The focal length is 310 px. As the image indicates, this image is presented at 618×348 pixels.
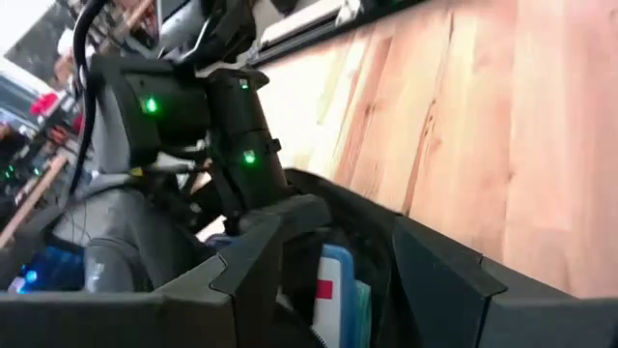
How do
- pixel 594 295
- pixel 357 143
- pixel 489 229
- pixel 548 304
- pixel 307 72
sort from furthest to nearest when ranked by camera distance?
pixel 307 72
pixel 357 143
pixel 489 229
pixel 594 295
pixel 548 304

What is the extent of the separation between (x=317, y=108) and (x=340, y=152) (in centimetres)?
13.5

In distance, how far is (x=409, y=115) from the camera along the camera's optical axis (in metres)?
0.424

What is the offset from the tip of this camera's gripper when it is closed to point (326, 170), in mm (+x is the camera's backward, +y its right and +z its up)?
(-356, 13, 28)

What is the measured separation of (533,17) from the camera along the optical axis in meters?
0.385

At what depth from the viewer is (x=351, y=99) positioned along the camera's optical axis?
520mm

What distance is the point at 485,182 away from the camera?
1.031ft

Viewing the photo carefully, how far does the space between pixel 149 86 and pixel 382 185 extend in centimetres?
27.9

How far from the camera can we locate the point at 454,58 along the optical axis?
16.87 inches

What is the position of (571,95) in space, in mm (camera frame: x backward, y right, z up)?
(-306, 258, 81)

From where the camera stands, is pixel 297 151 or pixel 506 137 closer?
pixel 506 137

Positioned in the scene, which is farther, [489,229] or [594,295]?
[489,229]

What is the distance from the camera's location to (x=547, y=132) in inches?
11.87

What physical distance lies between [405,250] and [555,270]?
22.7 centimetres

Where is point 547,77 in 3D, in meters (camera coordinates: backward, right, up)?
(-0.332, 0.253, 0.106)

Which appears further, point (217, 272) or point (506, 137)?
point (506, 137)

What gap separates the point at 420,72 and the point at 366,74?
10.2 cm

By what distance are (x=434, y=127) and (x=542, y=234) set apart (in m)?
0.174

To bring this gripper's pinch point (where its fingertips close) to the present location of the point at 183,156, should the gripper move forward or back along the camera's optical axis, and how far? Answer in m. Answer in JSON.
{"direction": "forward", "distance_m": 0.110}

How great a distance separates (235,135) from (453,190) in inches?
9.20

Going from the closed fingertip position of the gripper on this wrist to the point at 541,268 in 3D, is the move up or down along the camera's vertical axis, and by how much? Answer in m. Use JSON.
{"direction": "down", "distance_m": 0.055}

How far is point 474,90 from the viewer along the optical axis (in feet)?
1.249

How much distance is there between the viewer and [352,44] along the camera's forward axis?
60.8 cm

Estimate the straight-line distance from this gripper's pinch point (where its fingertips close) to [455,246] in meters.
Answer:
0.039

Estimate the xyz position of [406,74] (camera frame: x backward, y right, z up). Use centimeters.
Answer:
(-47.1, 14.3, 15.4)

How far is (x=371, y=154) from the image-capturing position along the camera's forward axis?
16.85 inches

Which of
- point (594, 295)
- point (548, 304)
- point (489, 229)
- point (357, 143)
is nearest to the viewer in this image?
point (548, 304)
